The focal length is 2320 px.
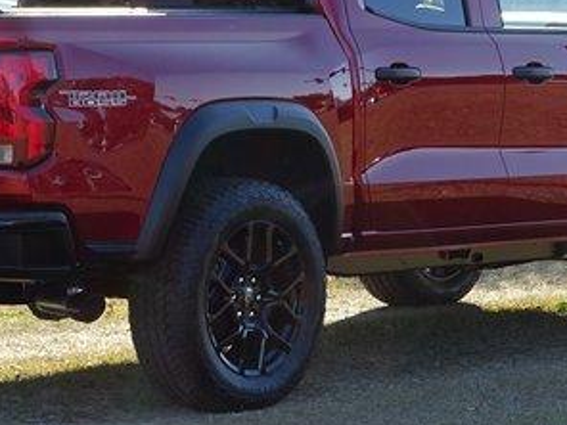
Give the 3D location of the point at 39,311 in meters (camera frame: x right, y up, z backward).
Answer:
(-0.87, -0.35, -8.26)

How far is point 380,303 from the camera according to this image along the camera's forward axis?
11344 mm

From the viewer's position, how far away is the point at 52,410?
27.8 feet

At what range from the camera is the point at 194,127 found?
25.8ft

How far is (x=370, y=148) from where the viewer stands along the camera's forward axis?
8.60 meters

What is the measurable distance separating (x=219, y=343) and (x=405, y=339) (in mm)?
2071

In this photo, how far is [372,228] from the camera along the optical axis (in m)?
8.74

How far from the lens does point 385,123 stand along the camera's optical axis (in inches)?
340

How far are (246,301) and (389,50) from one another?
3.71 feet

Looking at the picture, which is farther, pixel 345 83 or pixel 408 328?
pixel 408 328

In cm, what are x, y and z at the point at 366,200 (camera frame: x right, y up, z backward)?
(31, 5, -863)

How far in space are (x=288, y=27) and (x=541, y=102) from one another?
4.66ft

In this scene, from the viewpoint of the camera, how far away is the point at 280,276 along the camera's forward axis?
8.40 m

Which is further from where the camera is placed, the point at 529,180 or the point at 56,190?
the point at 529,180

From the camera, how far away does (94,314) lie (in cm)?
817

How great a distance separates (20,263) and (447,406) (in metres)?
1.75

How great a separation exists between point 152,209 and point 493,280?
4.84m

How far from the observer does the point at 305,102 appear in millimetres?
8266

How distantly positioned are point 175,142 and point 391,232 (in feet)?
4.27

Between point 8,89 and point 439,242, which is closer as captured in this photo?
point 8,89

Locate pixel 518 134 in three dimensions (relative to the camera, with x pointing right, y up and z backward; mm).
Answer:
(932, 308, -9216)
